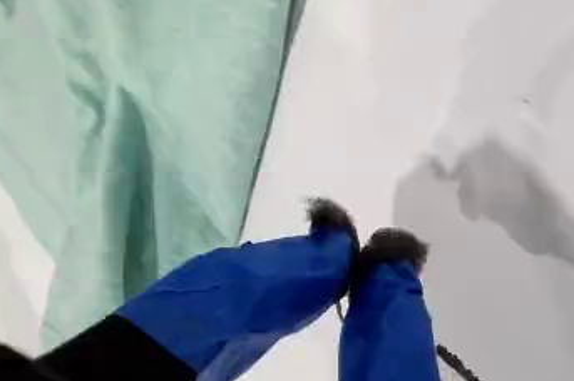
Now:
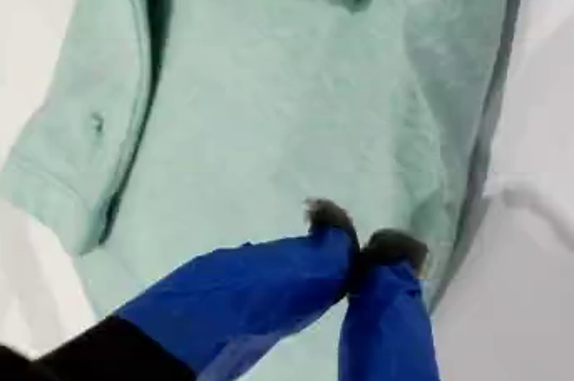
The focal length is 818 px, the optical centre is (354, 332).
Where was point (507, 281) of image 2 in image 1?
[451, 233]
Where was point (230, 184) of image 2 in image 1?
[188, 188]
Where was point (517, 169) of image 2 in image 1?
[444, 122]
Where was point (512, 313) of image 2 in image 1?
[461, 264]
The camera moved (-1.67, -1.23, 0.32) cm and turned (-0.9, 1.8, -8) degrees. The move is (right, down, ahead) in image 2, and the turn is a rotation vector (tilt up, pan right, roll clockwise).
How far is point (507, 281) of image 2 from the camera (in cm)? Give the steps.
Match in image 1: (451, 233)
Lens distortion: small
Corrected for the turn = (451, 233) rotated by (0.9, -1.8, 8) degrees = (439, 233)
Shift in x = 439 - 507 = -68 px
Pixels from centre = 439 - 354 = 85 px
Depth = (focal length × move right - pixels from centre × move ahead) / shift = (818 × (-1.67) - 85 × 0.32) / (-68) = (-1366.06 - 27.2) / (-68) = -1393.26 / (-68) = 20.5 cm
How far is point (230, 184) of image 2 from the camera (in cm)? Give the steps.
Match in image 1: (188, 188)
Lens distortion: small
Corrected for the turn = (188, 188) rotated by (0.9, -1.8, 8) degrees = (183, 150)
Shift in x = 183 - 230 = -47 px
Pixels from centre = 183 - 354 = -171 px
Depth = (focal length × move right - pixels from centre × move ahead) / shift = (818 × (-1.67) - (-171) × 0.32) / (-47) = (-1366.06 - (-54.72)) / (-47) = -1311.34 / (-47) = 27.9 cm
